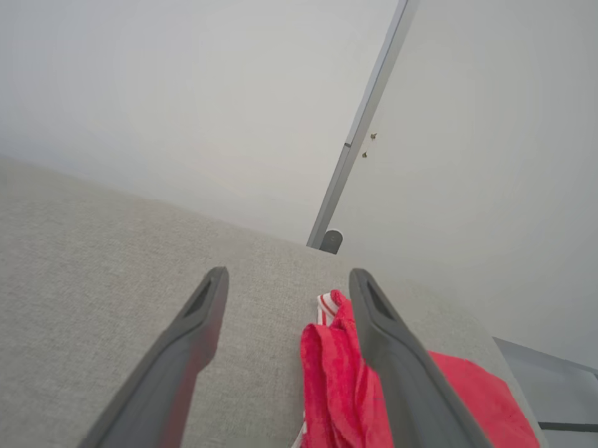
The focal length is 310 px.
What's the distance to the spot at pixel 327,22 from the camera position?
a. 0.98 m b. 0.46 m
b
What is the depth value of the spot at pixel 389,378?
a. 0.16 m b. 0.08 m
b
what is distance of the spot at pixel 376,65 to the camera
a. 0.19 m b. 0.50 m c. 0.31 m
b
